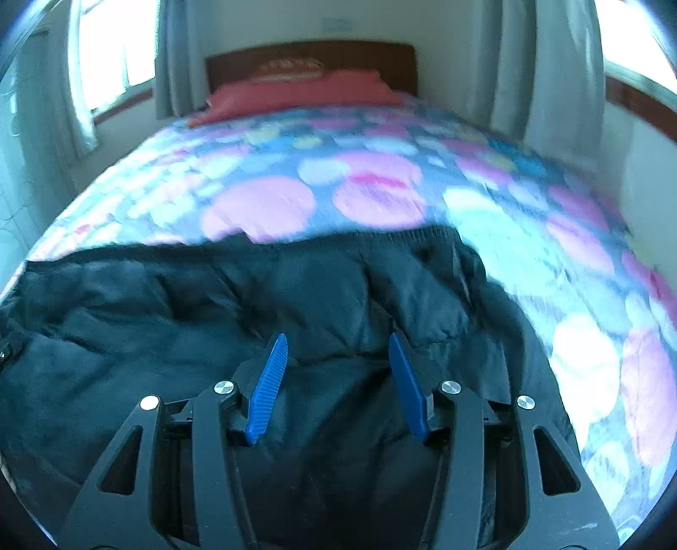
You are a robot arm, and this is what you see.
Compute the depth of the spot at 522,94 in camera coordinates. It's roughly 16 inches from the lens.
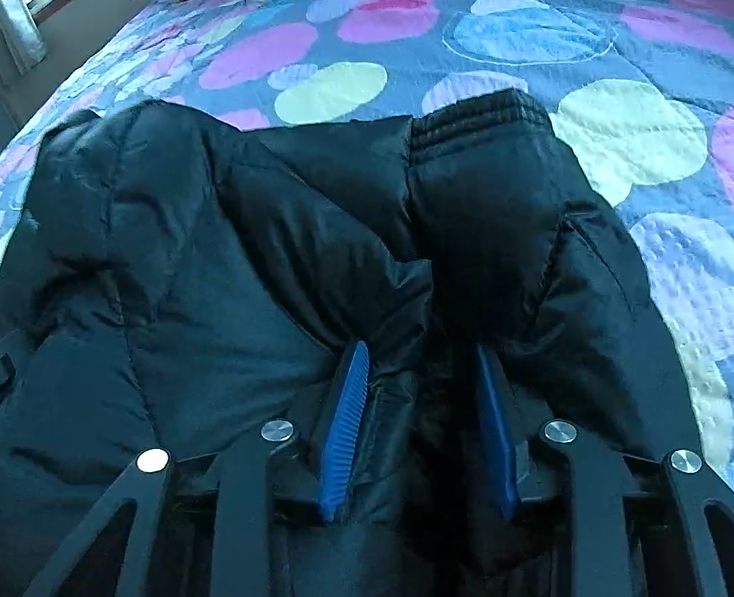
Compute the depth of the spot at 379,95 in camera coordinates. It's roughly 11 inches from the lens.
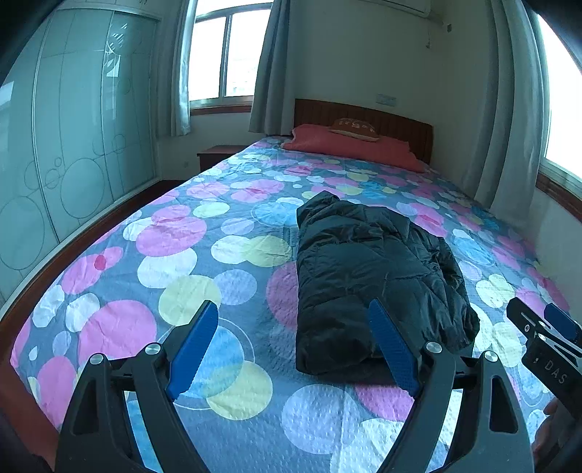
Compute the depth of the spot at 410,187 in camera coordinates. It's roughly 35 inches from the lens.
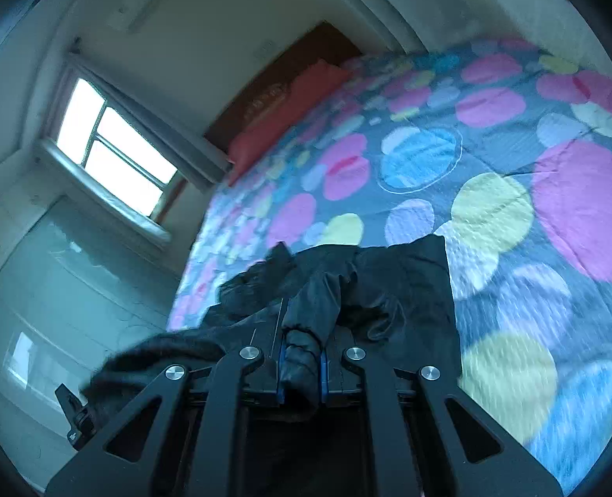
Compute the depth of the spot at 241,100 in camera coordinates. It's roughly 54 inches from the lens.
